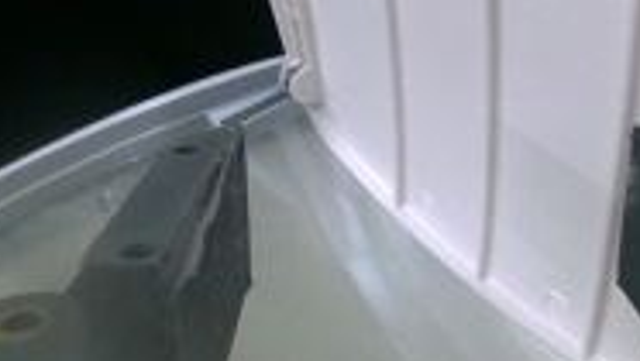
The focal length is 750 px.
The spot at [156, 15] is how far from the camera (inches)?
52.1 in
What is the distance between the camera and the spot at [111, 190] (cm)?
21.4 cm
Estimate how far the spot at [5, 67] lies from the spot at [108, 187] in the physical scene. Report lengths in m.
1.159 m
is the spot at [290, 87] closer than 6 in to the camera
nope
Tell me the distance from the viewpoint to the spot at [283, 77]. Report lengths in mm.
220 mm
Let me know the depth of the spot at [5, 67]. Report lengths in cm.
126.0 cm
